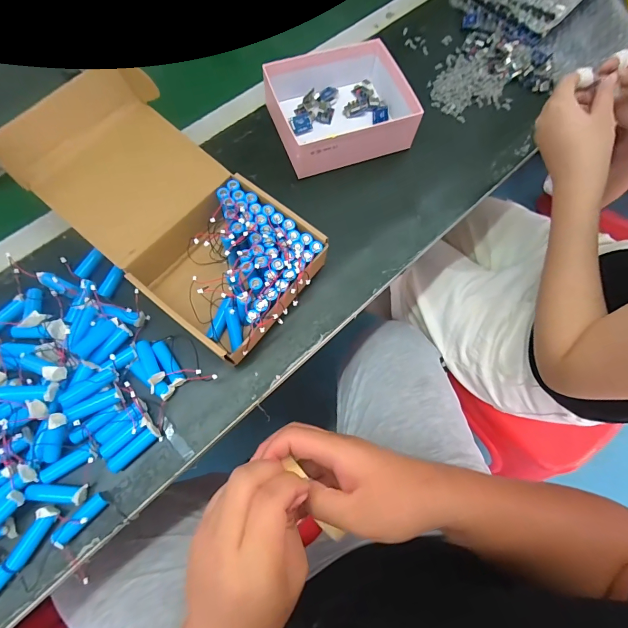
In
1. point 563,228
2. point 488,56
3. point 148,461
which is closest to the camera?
point 148,461

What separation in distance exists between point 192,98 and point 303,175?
35.1 centimetres

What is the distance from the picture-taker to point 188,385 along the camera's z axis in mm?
379

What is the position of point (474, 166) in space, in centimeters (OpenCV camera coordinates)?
(22.2, -20.5, 49.6)

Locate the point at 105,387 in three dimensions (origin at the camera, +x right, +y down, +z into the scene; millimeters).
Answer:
(-209, 74, 359)

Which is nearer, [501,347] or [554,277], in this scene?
[554,277]

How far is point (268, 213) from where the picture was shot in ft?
1.281

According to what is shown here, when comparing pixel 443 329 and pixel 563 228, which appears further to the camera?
pixel 443 329

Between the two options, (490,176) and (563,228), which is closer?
(563,228)

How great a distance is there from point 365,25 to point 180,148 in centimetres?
38.7

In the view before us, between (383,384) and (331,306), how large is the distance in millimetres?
181

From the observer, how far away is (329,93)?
0.505 metres

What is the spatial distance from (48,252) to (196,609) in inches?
15.81

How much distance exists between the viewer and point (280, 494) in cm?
22.4

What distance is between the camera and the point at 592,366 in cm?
37.8

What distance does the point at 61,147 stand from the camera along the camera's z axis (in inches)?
15.43

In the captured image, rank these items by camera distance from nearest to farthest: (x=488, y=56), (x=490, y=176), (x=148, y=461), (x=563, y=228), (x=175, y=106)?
(x=148, y=461) < (x=563, y=228) < (x=490, y=176) < (x=488, y=56) < (x=175, y=106)

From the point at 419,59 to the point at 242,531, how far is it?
0.640m

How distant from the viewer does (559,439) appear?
2.061 ft

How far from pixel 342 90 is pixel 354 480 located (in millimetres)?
503

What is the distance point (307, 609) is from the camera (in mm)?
356

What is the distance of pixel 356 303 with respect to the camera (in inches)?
16.37

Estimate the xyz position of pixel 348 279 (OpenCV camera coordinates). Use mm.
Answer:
(42, -42, 434)
